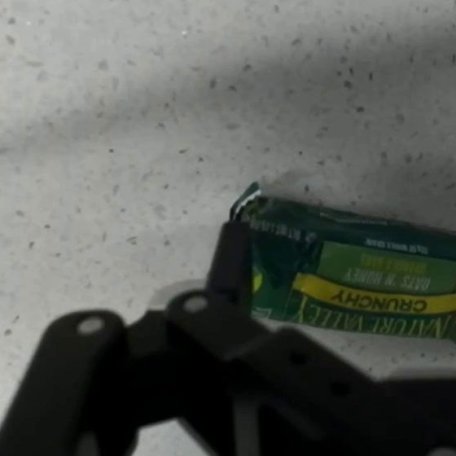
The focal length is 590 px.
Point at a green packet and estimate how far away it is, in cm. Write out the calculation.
Location: (357, 273)
Edge pixels: (368, 332), (393, 220)
Apparent size = √((393 − 368)² + (332 − 220)²) = 115 px
Physical size ≈ 4.1 cm
Distance = focal length × physical size / apparent size = 590 × 4.1 / 115 = 21.0 cm
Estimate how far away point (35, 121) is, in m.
0.192
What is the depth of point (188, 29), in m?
0.190
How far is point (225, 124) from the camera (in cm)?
20.3
